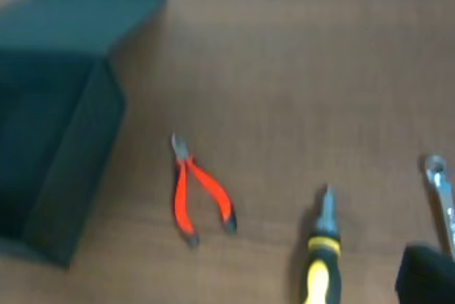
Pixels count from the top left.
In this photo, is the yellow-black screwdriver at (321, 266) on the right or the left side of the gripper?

Right

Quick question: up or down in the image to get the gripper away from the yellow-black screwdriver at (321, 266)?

Up

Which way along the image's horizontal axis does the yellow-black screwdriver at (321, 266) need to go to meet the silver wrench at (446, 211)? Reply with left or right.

Right

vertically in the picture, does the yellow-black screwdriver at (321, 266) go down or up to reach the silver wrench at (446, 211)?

Up

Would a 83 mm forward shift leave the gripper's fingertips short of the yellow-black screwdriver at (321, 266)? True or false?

True

